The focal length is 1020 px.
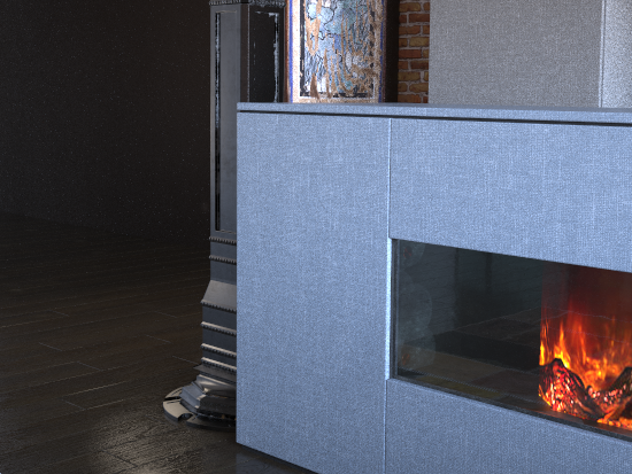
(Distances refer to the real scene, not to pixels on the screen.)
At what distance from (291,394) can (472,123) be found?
81 cm

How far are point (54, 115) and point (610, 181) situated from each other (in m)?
5.42

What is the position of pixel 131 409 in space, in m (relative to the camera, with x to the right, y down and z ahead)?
(-0.50, 0.47, 2.82)

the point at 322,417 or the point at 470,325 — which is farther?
the point at 322,417

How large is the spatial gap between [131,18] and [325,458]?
419cm

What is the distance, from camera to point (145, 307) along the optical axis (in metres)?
4.13

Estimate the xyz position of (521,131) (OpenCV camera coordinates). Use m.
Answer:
(0.37, -0.19, 1.84)

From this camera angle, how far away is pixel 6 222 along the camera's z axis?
6.68m

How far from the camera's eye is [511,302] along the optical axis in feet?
6.27

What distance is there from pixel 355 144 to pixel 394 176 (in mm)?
127

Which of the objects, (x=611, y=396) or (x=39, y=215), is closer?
(x=611, y=396)

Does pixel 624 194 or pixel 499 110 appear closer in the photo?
pixel 624 194

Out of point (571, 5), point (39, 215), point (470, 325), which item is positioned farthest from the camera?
point (39, 215)

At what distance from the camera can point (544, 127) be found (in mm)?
1801

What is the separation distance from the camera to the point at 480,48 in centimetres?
467

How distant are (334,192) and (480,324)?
446 millimetres

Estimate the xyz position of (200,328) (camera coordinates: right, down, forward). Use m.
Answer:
(-0.42, 0.33, 3.76)

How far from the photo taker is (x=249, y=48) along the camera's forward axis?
8.66 feet

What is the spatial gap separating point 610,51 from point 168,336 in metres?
2.21

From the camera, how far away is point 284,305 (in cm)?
235

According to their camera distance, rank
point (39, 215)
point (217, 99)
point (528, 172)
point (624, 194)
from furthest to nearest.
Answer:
1. point (39, 215)
2. point (217, 99)
3. point (528, 172)
4. point (624, 194)

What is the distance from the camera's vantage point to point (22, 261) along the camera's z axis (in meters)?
5.19

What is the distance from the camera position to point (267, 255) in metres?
2.37
